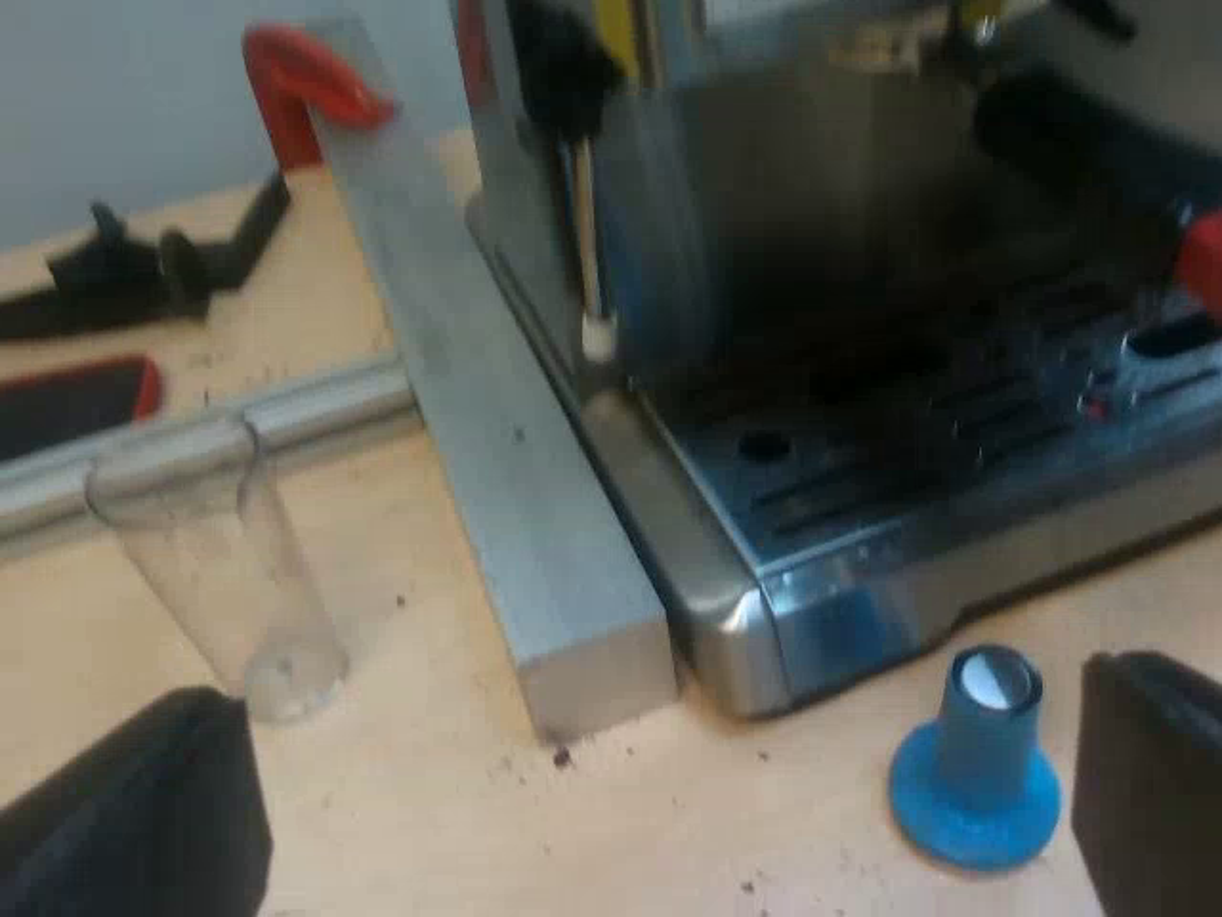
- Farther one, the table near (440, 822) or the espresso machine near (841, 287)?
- The espresso machine.
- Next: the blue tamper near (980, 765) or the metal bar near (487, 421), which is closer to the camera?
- The blue tamper.
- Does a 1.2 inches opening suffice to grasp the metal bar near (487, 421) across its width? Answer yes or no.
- No.
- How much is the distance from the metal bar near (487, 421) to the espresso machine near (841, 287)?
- 5.9 inches.
